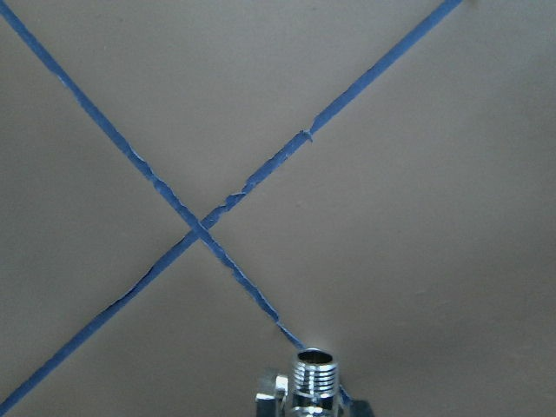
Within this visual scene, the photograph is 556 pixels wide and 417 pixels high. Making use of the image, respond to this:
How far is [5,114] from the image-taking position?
0.37m

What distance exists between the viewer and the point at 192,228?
0.35 m

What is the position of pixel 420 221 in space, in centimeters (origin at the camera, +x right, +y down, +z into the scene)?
(12.0, 1.2, 33.9)

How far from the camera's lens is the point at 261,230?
0.35 metres

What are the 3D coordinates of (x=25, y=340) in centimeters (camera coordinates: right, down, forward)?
(-23.3, 12.3, 36.7)

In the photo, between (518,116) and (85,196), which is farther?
(85,196)

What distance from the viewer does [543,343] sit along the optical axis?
0.33 metres

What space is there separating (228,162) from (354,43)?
0.15 meters

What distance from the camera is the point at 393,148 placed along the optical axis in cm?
34.0

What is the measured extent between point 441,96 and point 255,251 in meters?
0.20

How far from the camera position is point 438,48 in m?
0.34

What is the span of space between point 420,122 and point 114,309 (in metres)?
0.31

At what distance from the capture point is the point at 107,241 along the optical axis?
0.36 metres

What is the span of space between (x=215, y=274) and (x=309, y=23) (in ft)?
0.76

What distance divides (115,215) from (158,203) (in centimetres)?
4.1

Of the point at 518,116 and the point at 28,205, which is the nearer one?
the point at 518,116

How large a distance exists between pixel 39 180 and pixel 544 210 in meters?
0.44

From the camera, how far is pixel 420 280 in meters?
0.34

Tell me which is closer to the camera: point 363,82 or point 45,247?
point 363,82

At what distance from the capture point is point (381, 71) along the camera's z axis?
1.115ft

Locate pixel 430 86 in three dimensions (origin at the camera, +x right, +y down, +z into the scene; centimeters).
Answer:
(12.7, -10.1, 33.7)
